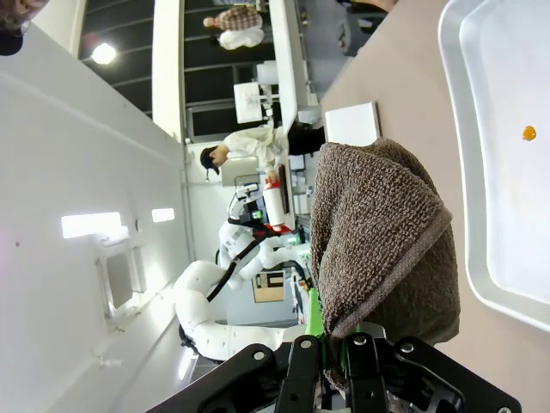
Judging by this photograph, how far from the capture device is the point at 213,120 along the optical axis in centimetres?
626.0

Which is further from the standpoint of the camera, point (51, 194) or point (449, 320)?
point (51, 194)

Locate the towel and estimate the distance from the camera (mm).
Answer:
[378,233], 105 mm

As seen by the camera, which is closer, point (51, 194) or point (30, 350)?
point (30, 350)

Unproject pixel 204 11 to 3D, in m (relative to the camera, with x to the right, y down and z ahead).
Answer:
(-1.470, -4.604, 5.941)

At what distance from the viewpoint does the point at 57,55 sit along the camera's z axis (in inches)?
75.72

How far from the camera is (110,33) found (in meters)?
5.537

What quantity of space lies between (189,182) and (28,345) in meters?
4.844

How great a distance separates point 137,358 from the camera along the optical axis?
293.4 centimetres

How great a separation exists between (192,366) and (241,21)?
5.678 metres

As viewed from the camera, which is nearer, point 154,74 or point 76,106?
point 76,106

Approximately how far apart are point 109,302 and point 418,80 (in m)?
2.935

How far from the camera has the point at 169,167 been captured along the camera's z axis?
5.240m

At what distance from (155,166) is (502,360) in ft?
15.651

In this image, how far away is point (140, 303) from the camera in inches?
131.77

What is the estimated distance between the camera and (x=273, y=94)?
201.37 inches

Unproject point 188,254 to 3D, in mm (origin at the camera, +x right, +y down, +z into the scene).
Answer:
(-1545, 724, 5786)

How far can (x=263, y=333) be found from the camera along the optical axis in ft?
2.940
